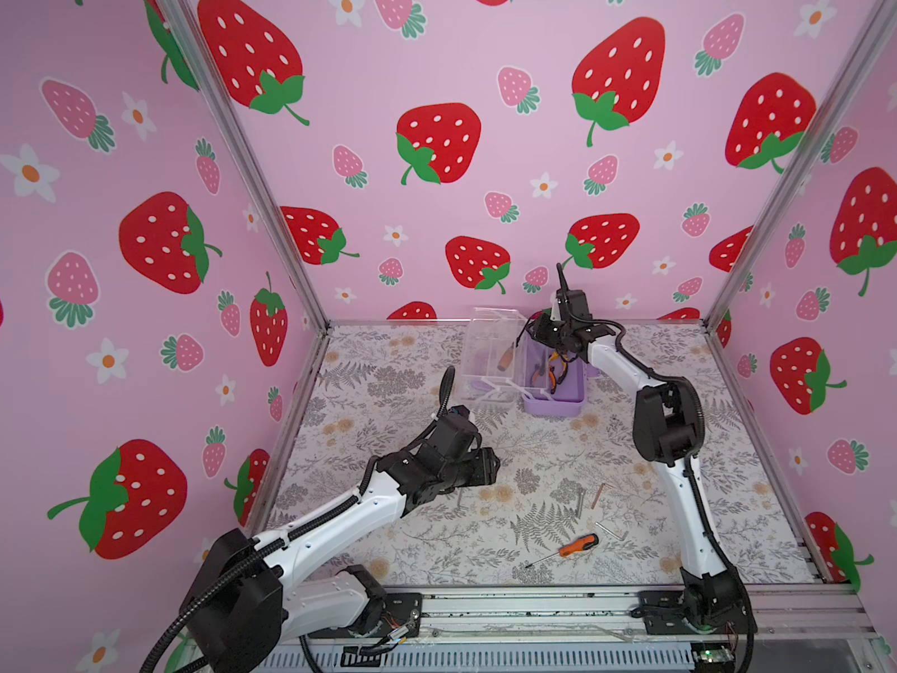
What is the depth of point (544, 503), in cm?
89.4
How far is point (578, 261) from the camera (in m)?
1.115
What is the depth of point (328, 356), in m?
1.169
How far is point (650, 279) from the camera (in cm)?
116.3
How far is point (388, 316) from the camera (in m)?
1.262
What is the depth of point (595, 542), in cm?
82.4
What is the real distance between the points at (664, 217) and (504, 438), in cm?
67.9
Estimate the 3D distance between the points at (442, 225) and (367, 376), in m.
0.449
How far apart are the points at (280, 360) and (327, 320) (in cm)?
25.3
